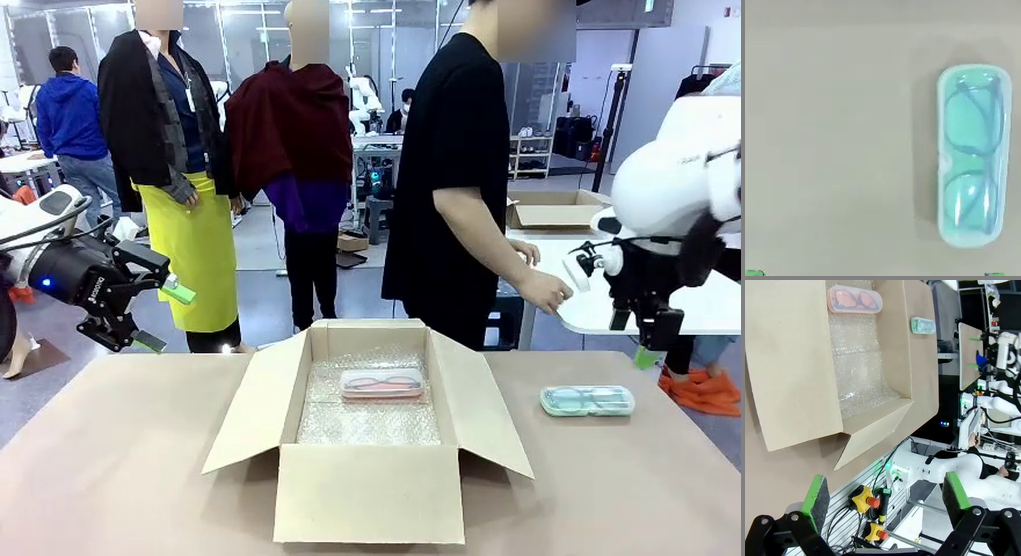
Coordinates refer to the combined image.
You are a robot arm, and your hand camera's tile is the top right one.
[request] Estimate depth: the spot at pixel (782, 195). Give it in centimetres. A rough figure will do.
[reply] 33 cm.
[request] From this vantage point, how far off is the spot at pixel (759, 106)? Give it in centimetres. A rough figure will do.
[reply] 30 cm.
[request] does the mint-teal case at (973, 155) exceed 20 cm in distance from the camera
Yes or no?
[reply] Yes.
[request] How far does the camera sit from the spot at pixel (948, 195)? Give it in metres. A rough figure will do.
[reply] 0.32 m.
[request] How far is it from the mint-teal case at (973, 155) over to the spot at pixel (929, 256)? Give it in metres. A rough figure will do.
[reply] 0.12 m.
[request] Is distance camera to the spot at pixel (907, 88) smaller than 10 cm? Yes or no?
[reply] No.
